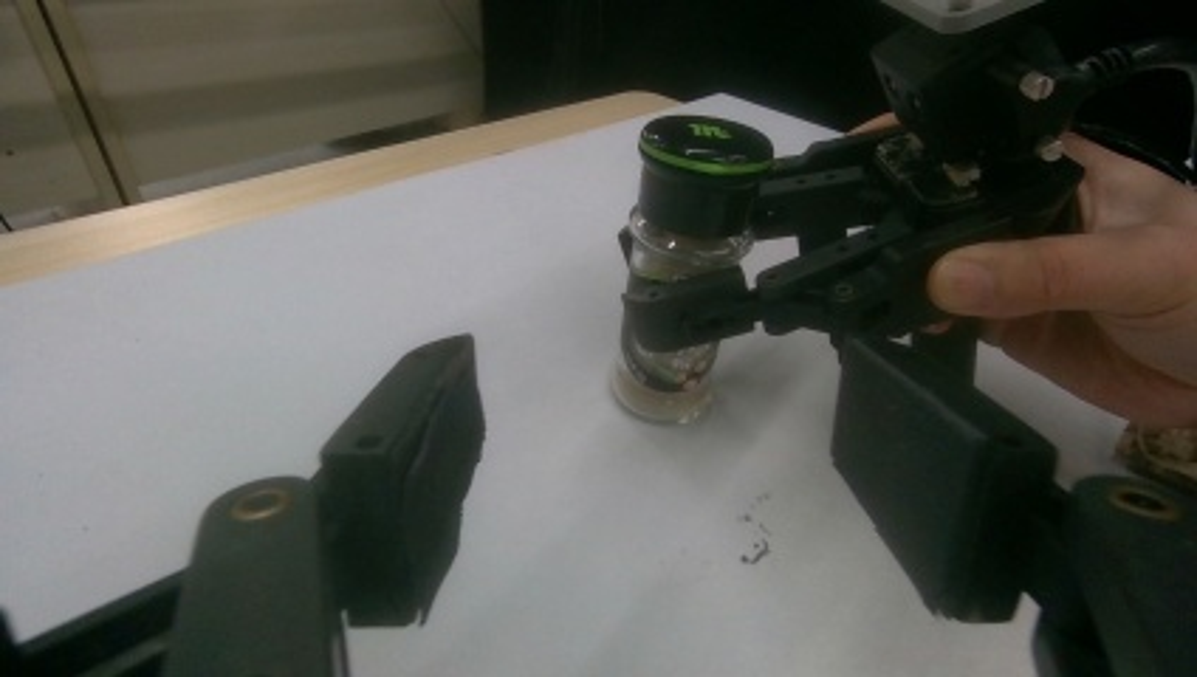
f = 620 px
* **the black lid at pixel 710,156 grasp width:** 4 cm.
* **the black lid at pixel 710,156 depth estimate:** 18 cm.
